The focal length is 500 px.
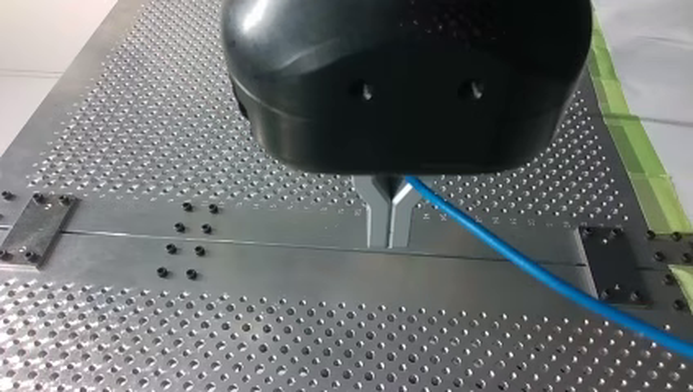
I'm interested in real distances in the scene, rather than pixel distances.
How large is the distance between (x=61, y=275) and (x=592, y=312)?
0.54m

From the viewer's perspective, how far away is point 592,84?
751 mm

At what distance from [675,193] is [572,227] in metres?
0.15

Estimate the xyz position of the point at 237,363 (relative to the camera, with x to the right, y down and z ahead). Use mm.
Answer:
(-105, 139, 456)

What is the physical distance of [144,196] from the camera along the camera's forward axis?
23.06 inches

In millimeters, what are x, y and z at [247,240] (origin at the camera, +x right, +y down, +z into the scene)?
(-115, 32, 547)

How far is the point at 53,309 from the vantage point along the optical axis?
1.597 ft

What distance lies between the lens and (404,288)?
51.1 cm

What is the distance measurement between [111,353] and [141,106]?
371mm

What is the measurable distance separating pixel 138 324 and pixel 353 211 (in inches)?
9.99

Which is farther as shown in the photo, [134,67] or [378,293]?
[134,67]

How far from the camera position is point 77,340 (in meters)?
0.47

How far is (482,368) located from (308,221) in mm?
242

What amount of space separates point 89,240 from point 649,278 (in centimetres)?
60.1

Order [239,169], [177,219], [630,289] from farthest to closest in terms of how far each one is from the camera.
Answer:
[239,169] → [177,219] → [630,289]

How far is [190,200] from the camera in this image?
1.918 feet

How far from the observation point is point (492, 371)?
45.7 centimetres

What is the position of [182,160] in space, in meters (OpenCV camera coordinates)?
(-0.214, -0.064, 0.627)

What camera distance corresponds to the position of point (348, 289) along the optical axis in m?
0.51

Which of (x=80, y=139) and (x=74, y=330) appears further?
(x=80, y=139)

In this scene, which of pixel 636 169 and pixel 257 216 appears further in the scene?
pixel 636 169

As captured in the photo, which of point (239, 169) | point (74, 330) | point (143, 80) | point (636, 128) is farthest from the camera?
point (143, 80)

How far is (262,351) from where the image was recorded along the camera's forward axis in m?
0.47
